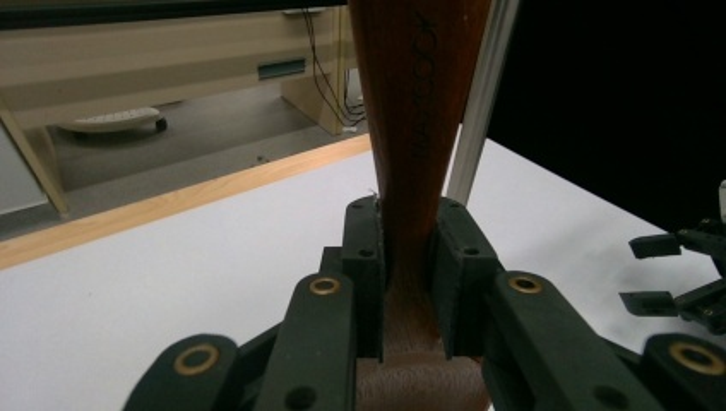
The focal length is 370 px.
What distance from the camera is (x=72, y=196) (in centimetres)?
142.7

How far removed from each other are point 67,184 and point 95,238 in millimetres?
1362

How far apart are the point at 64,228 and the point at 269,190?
9.76 inches

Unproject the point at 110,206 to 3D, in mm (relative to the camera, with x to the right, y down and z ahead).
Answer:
(-956, 2, 1395)

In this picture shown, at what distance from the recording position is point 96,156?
1645 mm

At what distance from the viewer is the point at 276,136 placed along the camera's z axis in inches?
74.20

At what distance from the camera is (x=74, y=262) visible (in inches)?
14.97

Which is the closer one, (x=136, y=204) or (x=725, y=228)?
(x=725, y=228)

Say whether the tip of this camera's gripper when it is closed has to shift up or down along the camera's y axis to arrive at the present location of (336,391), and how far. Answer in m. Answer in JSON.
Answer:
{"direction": "down", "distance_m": 0.017}

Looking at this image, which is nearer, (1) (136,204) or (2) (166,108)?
(1) (136,204)

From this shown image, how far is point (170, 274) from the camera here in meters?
0.38

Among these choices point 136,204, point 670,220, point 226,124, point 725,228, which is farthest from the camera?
point 226,124

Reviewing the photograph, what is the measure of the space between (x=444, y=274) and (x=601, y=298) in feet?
1.27

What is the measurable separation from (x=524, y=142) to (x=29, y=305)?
1.43m

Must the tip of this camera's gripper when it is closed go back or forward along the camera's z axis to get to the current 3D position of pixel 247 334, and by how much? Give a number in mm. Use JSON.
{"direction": "forward", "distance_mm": 217}

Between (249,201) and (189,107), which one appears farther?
(189,107)

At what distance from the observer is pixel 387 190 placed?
0.271 feet

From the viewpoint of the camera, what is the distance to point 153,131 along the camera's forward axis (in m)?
1.84

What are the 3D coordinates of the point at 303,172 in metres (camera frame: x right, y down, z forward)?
(-0.091, -0.052, 0.569)

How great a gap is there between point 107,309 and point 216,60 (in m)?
1.27

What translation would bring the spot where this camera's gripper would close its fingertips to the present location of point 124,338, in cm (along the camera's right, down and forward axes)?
(-21.7, 10.7, 20.6)

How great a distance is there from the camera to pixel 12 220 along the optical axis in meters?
1.27

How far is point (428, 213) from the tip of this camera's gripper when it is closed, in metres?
0.03

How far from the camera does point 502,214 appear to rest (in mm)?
485

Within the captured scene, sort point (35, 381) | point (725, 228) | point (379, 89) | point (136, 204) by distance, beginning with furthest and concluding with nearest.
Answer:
point (136, 204), point (725, 228), point (35, 381), point (379, 89)

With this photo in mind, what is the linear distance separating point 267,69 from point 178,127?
0.68 m

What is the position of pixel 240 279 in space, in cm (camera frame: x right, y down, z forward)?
(-12.4, 7.5, 37.7)
